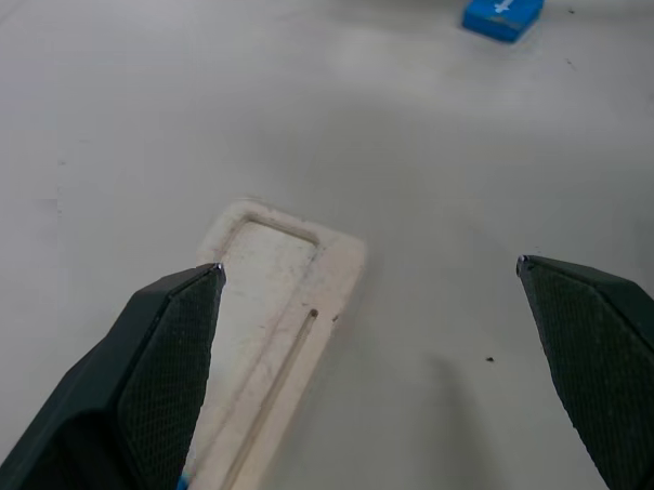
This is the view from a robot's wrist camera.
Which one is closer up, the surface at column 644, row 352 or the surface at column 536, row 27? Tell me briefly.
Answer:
It's the surface at column 644, row 352.
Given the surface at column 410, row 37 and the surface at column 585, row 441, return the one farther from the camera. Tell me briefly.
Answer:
My answer is the surface at column 410, row 37.
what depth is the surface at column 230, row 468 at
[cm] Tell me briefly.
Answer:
That's 12.4cm.
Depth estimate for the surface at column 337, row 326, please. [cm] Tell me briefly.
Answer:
14.5cm, roughly.
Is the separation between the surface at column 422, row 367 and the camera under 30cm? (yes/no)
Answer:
yes
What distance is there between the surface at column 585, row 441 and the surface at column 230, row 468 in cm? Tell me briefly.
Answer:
Best guess: 9.5cm.
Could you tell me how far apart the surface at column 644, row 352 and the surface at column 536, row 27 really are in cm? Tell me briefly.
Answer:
Looks like 21.8cm.
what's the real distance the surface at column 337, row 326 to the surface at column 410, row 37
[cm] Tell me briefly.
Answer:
approx 16.4cm
